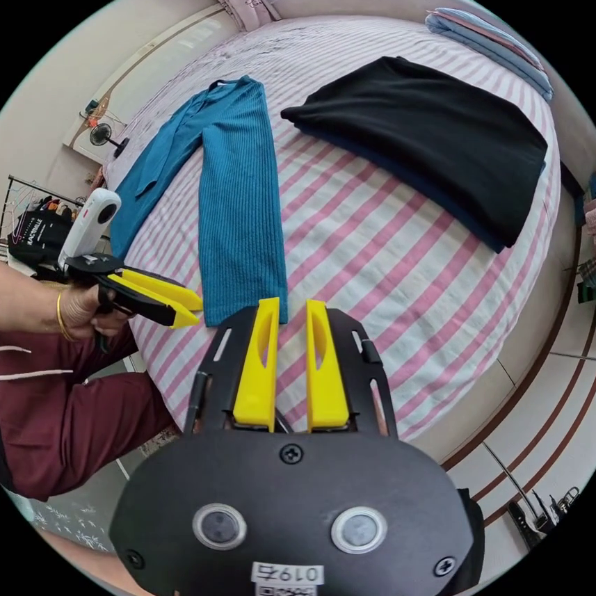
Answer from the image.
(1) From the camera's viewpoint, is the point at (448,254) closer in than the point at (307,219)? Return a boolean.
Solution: True
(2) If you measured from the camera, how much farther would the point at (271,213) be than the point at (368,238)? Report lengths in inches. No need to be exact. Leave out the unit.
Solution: 2
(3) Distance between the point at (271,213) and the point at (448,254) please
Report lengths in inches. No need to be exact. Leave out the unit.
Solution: 11
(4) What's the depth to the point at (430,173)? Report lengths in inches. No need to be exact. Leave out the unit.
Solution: 8
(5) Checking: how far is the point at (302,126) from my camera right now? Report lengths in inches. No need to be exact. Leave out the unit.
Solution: 12
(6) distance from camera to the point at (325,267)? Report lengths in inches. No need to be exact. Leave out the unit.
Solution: 10
